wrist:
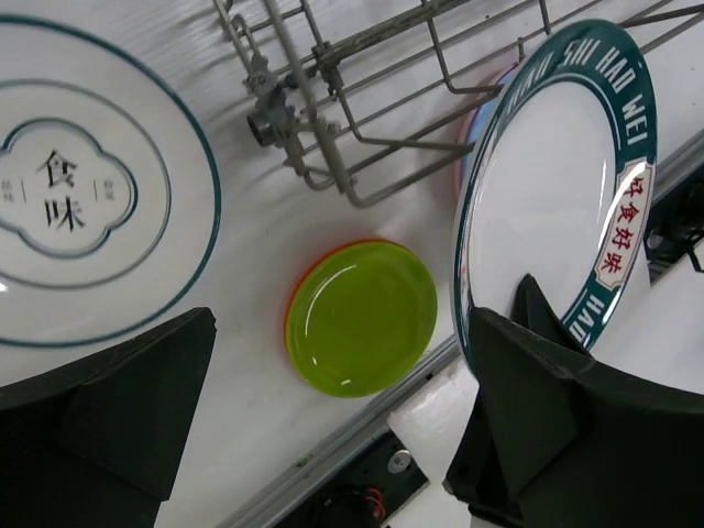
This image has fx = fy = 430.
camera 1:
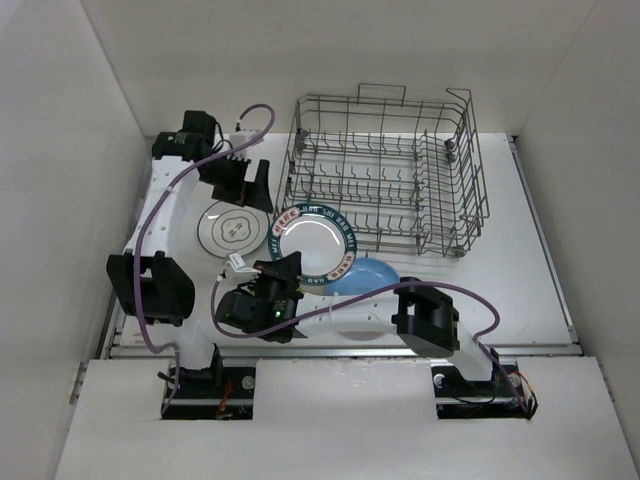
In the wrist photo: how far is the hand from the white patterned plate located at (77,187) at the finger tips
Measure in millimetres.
229

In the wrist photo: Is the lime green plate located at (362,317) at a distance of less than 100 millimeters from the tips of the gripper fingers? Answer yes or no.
No.

